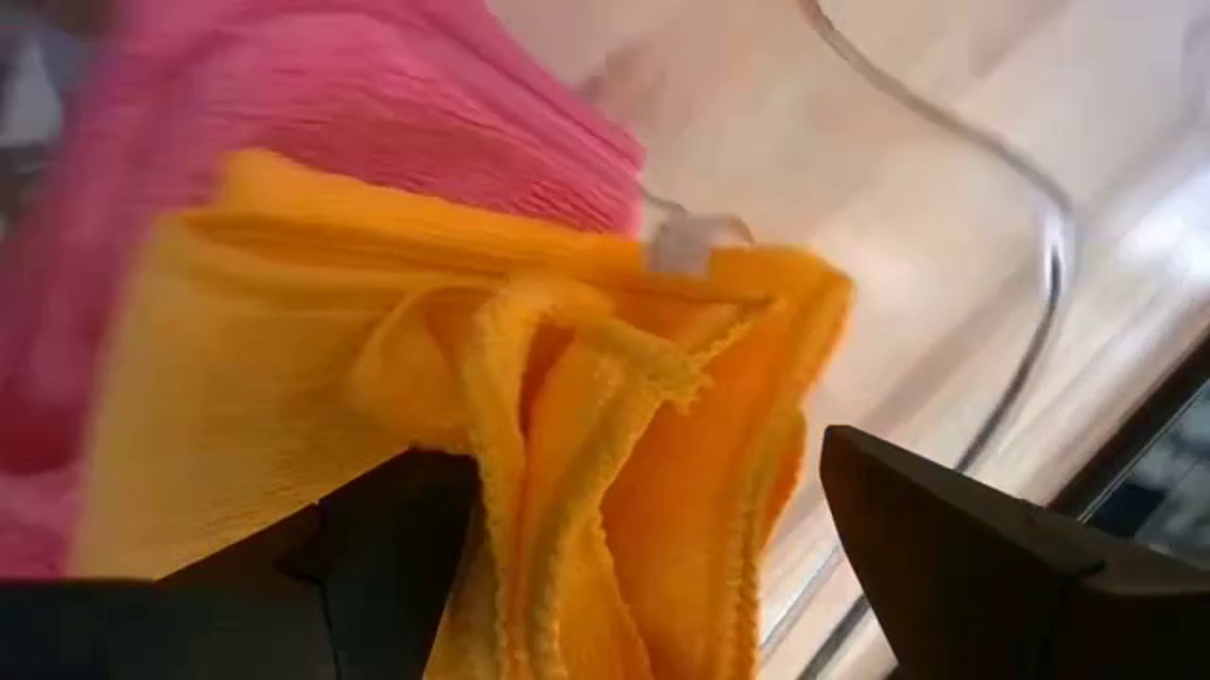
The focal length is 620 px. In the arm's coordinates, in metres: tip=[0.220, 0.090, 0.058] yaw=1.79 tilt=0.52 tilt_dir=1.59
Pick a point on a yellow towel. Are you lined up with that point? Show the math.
Yellow towel: at (363, 320)
Spot straight below the gripper: (508, 306)
Error right in the picture ≈ -0.040 m
Error up in the picture ≈ 0.018 m (measured parallel to the ground, though from here the point appears below the landing spot)
Picture right, in the arm's axes = (cos(yaw), sin(yaw)) = (cos(1.79), sin(1.79)) = (-0.217, 0.976)
Picture up, in the arm's axes = (-sin(yaw), cos(yaw)) = (-0.976, -0.217)
Move = error right · picture right + error up · picture up = -0.040 · (-0.217, 0.976) + 0.018 · (-0.976, -0.217) = (-0.009, -0.043) m
Target = tip + move = (0.220, 0.090) + (-0.009, -0.043) = (0.211, 0.047) m
Length of the move = √((-0.009)² + (-0.043)²) = 0.044 m
Lined up (within 0.02 m)? 0.044 ≥ 0.02, so no
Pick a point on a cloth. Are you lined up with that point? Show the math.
Cloth: at (388, 87)
Spot straight below the gripper: (508, 306)
Error right in the picture ≈ -0.026 m
Error up in the picture ≈ 0.057 m
Picture right, in the arm's axes = (cos(yaw), sin(yaw)) = (cos(1.79), sin(1.79)) = (-0.217, 0.976)
Picture up, in the arm's axes = (-sin(yaw), cos(yaw)) = (-0.976, -0.217)
Move = error right · picture right + error up · picture up = -0.026 · (-0.217, 0.976) + 0.057 · (-0.976, -0.217) = (-0.050, -0.038) m
Target = tip + move = (0.220, 0.090) + (-0.050, -0.038) = (0.170, 0.052) m
Length of the move = √((-0.050)² + (-0.038)²) = 0.063 m
Lined up (within 0.02 m)? 0.063 ≥ 0.02, so no
